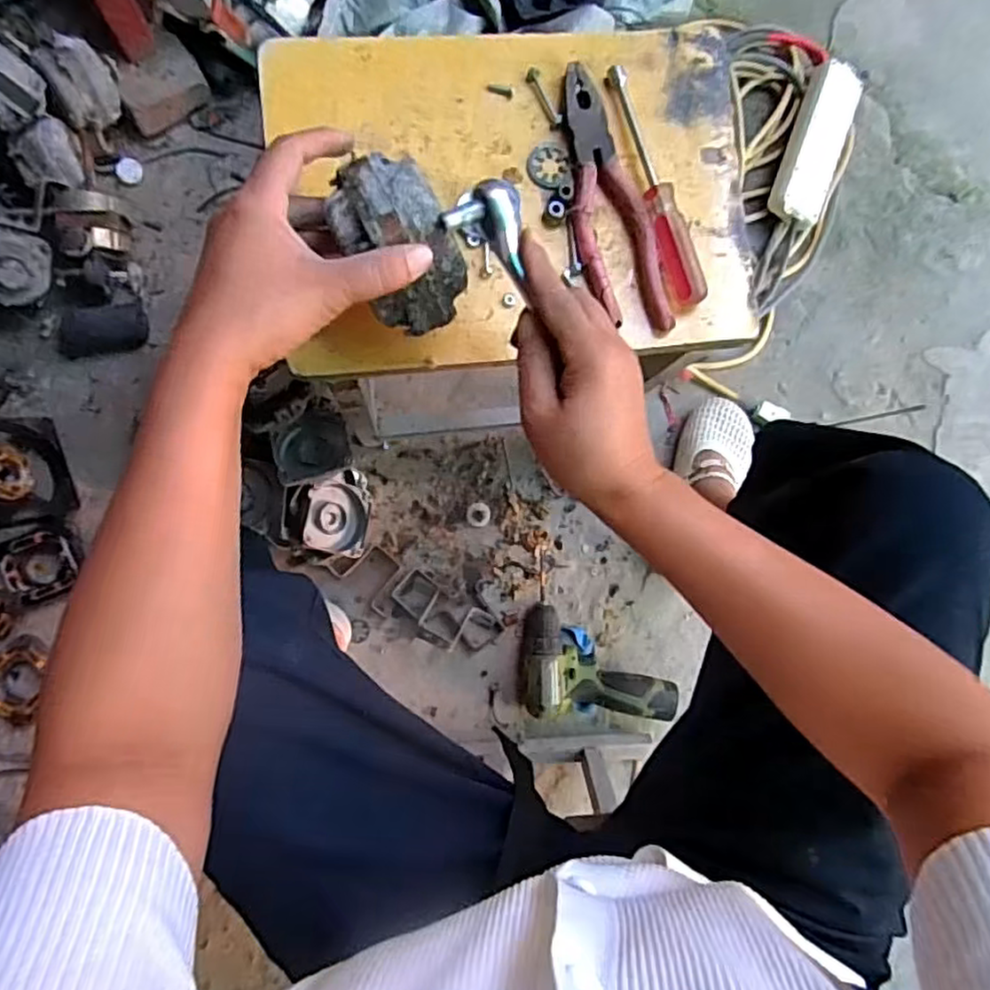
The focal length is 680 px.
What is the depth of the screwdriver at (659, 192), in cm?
47.5
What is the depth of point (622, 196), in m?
0.47
